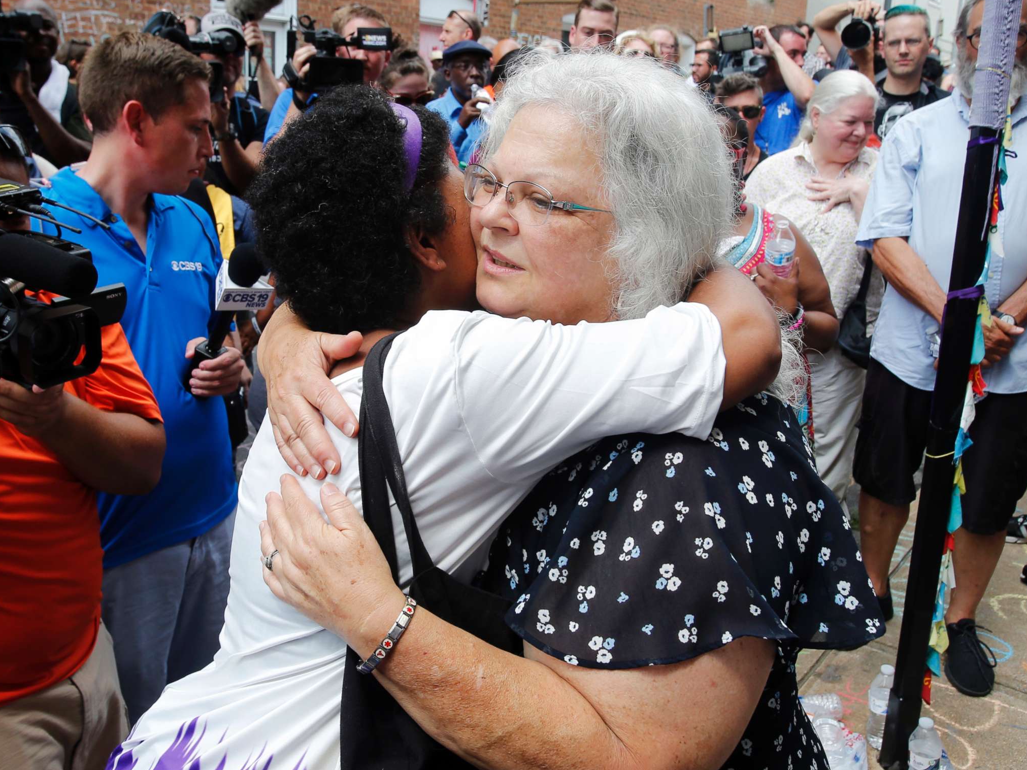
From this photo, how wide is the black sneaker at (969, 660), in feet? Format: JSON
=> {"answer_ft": 0.4}
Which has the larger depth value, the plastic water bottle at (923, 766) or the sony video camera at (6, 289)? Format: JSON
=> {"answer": "plastic water bottle"}
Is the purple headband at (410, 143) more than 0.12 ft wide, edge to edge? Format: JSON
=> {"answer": false}
